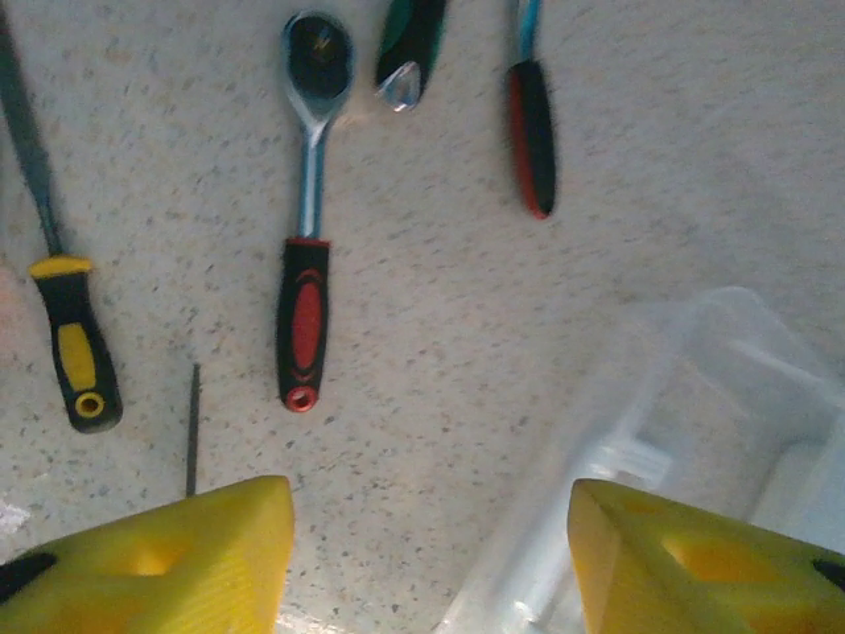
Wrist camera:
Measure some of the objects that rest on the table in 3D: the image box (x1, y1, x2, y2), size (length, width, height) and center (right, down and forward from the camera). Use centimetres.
- red black ratchet wrench: [276, 11, 354, 412]; [14.7, 2.4, 1.8]; [-4.2, -3.8, 19.7] cm

